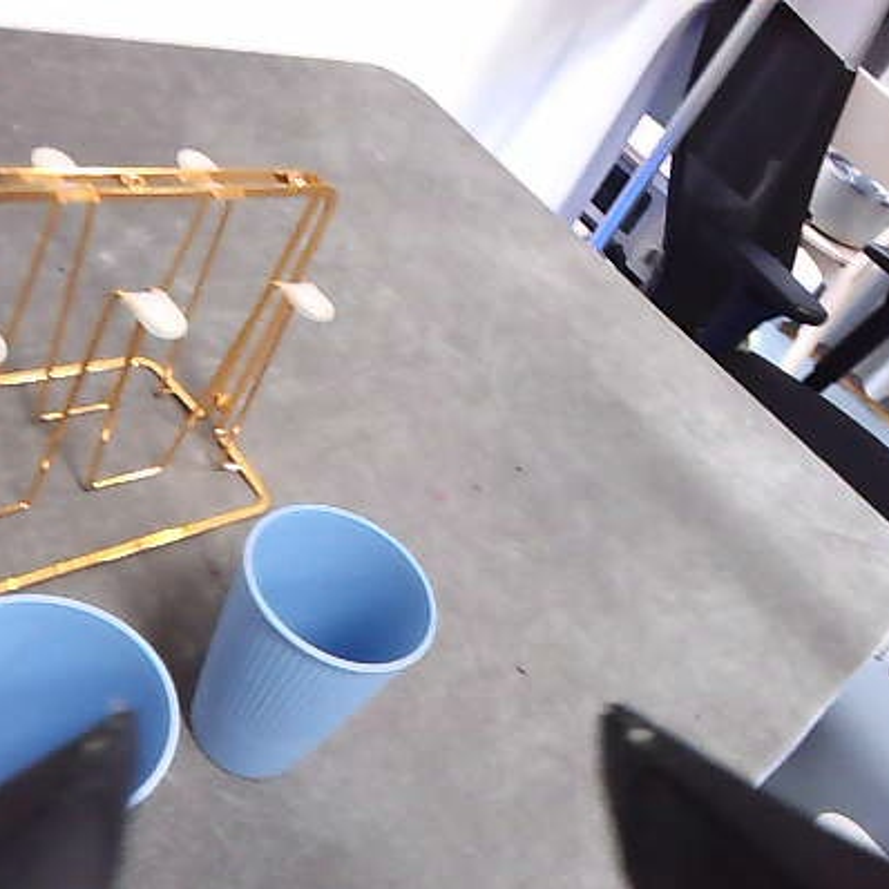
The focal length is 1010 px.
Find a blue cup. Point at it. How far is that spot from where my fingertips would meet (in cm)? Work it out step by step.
Where the fingertips would meet: pixel (368, 742), depth ≈ 13.3 cm
Blue cup: pixel (331, 613), depth ≈ 44.9 cm
Ahead = object depth - fingertip depth = 44.9 - 13.3 = 31.6 cm
Right of the fingertips ≈ -1.7 cm
Down from the fingertips ≈ 0.7 cm
Distance = sqrt(ahead^2 + right^2 + down^2) = sqrt(31.6^2 + (-1.7)^2 + 0.7^2) = 31.7 cm
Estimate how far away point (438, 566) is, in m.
0.599
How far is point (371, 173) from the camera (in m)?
0.920
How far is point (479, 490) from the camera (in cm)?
66.9
